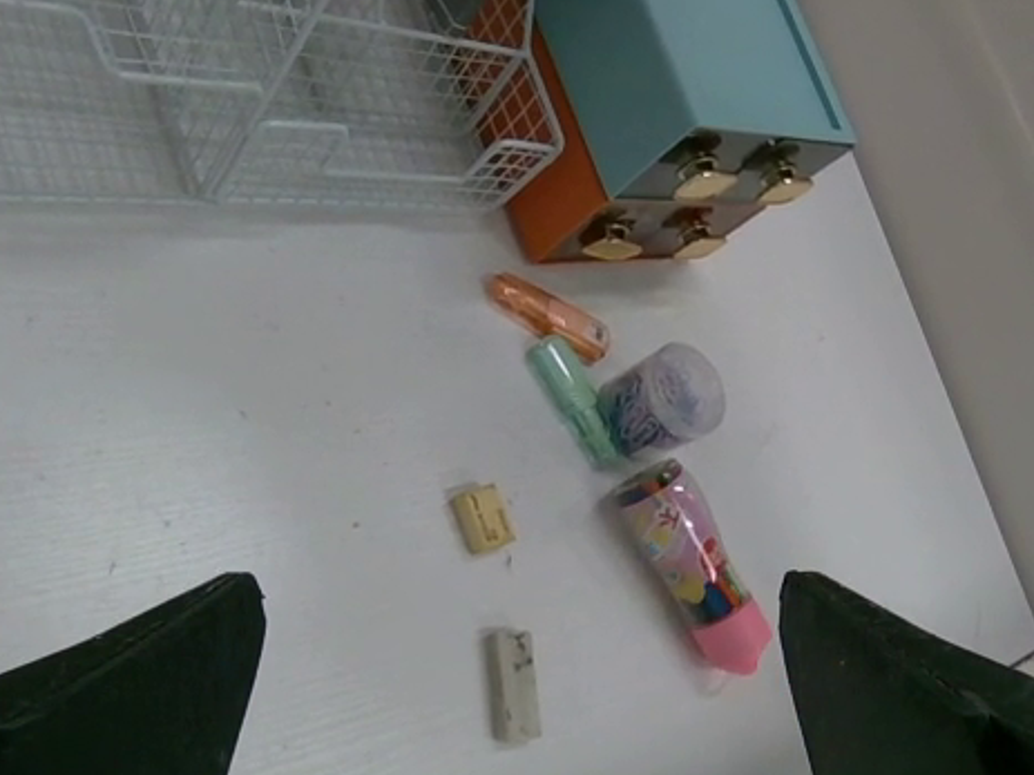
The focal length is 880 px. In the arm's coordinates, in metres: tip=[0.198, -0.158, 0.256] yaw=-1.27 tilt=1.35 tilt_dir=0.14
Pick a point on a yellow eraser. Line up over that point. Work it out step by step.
Yellow eraser: at (481, 510)
Going straight down, the gripper lands at: (161, 749)
Gap right in the image ≈ 0.136 m
Gap up in the image ≈ 0.128 m
Image right, in the arm's axes = (cos(yaw), sin(yaw)) = (cos(-1.27), sin(-1.27)) = (0.296, -0.955)
Image up, in the arm's axes = (-sin(yaw), cos(yaw)) = (0.955, 0.296)
Move = gap right × image right + gap up × image up = 0.136 × (0.296, -0.955) + 0.128 × (0.955, 0.296) = (0.162, -0.092) m
New position = tip + move = (0.198, -0.158) + (0.162, -0.092) = (0.360, -0.250) m
Distance to move = √(0.162² + (-0.092)²) = 0.186 m
Lined up already (within 0.02 m)? 0.186 ≥ 0.02, so no
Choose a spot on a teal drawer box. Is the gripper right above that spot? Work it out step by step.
Teal drawer box: at (684, 48)
Going straight down, the gripper lands at: (161, 749)
Gap right in the image ≈ 0.168 m
Gap up in the image ≈ 0.349 m
Image right, in the arm's axes = (cos(yaw), sin(yaw)) = (cos(-1.27), sin(-1.27)) = (0.296, -0.955)
Image up, in the arm's axes = (-sin(yaw), cos(yaw)) = (0.955, 0.296)
Move = gap right × image right + gap up × image up = 0.168 × (0.296, -0.955) + 0.349 × (0.955, 0.296) = (0.383, -0.057) m
New position = tip + move = (0.198, -0.158) + (0.383, -0.057) = (0.581, -0.215) m
Distance to move = √(0.383² + (-0.057)²) = 0.387 m
Lined up (within 0.02 m)? 0.387 ≥ 0.02, so no
